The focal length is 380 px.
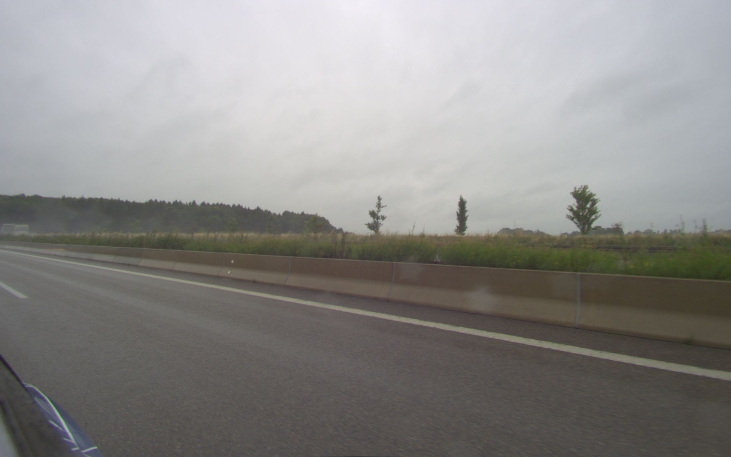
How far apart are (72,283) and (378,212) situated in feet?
103

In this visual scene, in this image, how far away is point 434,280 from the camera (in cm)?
743

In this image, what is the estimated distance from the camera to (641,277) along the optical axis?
532 centimetres

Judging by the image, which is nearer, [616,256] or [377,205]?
[616,256]

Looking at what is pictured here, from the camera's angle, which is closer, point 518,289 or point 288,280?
point 518,289

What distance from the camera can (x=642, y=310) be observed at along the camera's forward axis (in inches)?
206

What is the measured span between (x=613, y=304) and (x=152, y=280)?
12349mm

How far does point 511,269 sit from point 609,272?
1.42 m

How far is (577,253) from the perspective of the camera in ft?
21.1

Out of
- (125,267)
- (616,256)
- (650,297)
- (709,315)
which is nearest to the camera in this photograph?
(709,315)

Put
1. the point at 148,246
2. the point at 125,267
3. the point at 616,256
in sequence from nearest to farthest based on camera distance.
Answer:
the point at 616,256 < the point at 125,267 < the point at 148,246

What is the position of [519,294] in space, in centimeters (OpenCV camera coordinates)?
(266, 109, 635)

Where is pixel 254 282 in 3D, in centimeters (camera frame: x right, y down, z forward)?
(-306, 154, 1101)

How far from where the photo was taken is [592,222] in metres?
27.6

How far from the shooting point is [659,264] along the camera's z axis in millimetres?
5495

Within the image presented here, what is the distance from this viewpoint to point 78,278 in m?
13.2

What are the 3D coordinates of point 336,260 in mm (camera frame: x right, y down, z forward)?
(-615, 854, 10075)

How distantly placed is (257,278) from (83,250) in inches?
735

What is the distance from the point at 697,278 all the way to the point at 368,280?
5537mm

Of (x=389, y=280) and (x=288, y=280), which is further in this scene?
(x=288, y=280)

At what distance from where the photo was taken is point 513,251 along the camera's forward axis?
684cm

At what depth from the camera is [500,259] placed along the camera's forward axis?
6884 millimetres

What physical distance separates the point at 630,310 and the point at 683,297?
0.62 meters
